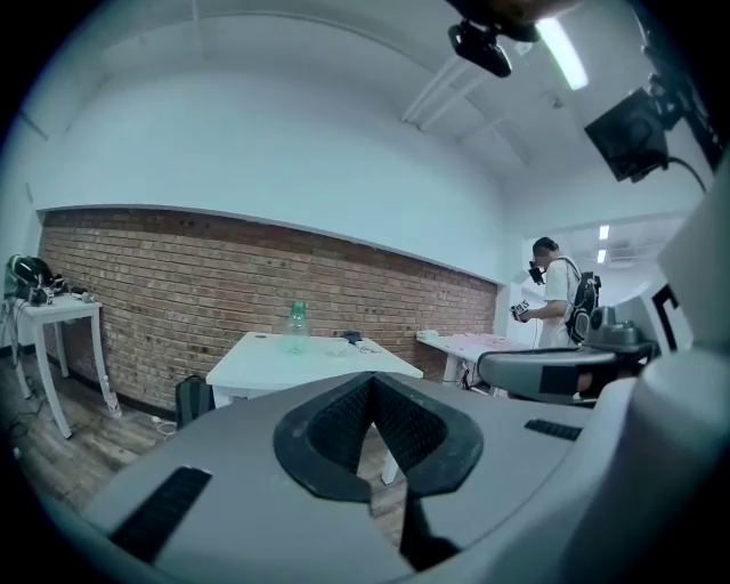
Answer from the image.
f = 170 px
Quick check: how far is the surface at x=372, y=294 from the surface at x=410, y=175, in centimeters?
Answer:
100.0
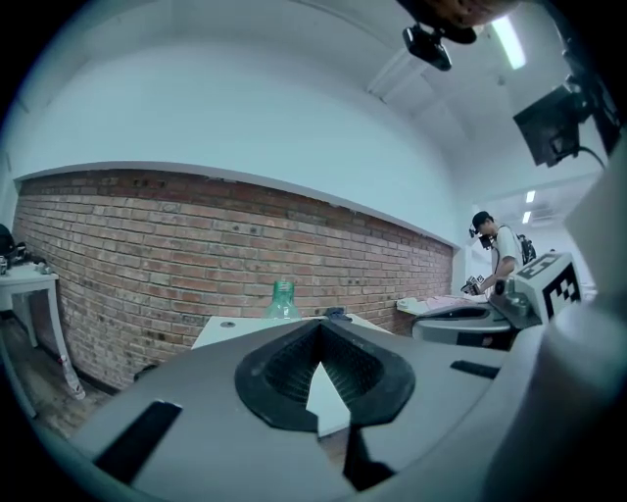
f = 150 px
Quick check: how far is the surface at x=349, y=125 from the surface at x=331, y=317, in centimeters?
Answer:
120.6
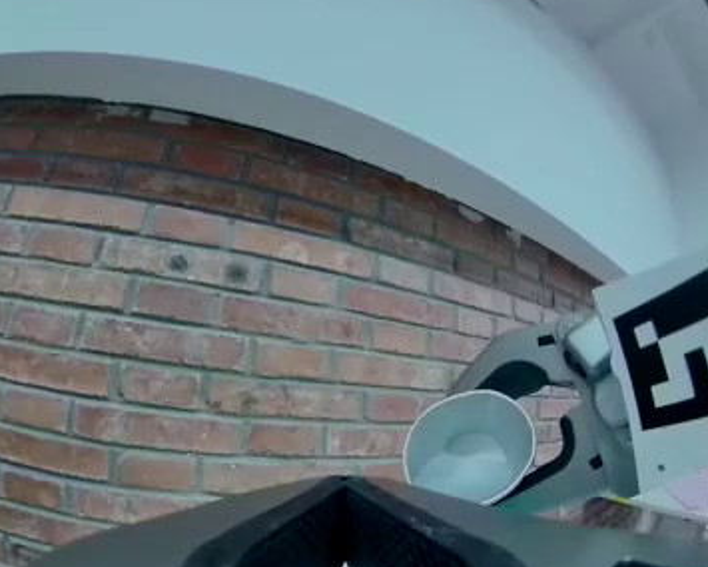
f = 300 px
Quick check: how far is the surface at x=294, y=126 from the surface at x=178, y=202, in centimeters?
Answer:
19.9
